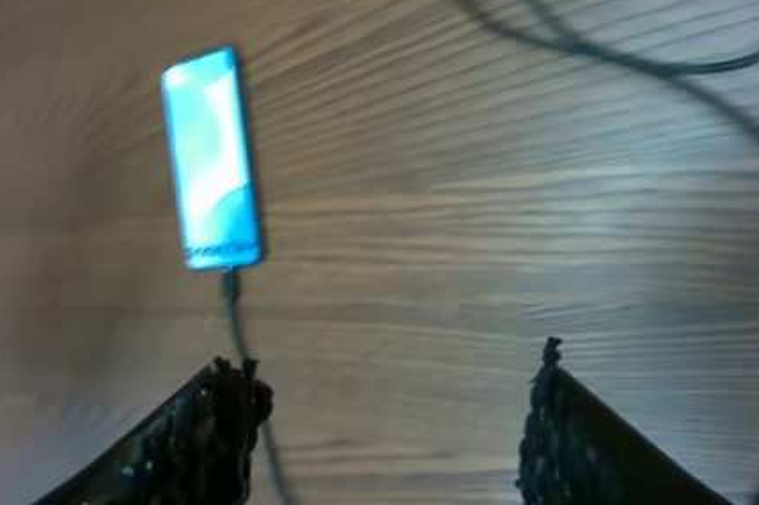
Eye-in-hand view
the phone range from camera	0.424 m
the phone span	0.156 m
